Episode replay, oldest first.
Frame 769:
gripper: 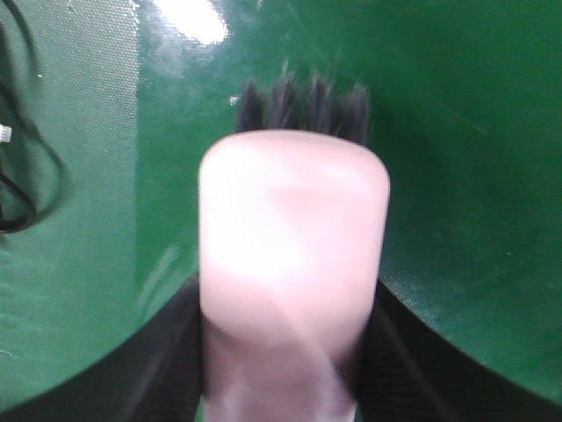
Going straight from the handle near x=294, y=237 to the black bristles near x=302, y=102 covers 8cm.
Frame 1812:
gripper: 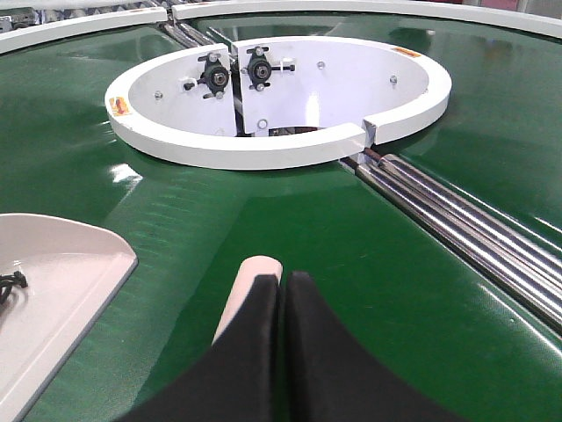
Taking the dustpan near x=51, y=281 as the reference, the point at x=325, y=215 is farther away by 8cm.
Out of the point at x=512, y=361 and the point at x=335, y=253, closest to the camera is the point at x=512, y=361.
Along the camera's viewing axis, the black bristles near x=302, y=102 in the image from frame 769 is 16cm out.
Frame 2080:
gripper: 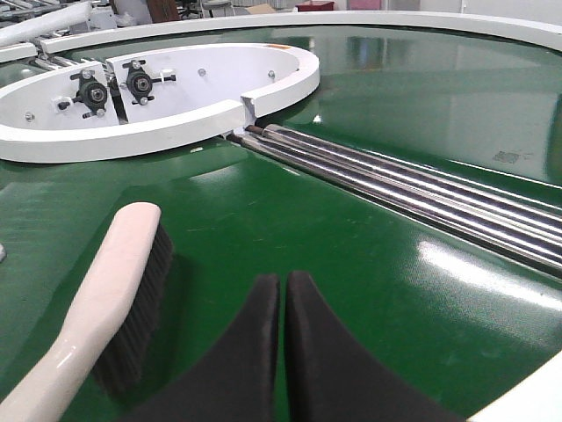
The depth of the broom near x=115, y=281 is 28cm.
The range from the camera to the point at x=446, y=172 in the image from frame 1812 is 61cm.
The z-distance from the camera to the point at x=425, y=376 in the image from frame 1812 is 34cm.
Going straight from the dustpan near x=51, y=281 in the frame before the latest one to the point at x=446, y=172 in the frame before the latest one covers 51cm.
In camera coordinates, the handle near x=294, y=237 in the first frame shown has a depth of 9cm.
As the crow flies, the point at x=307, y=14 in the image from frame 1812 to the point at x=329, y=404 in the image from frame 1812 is 163cm.
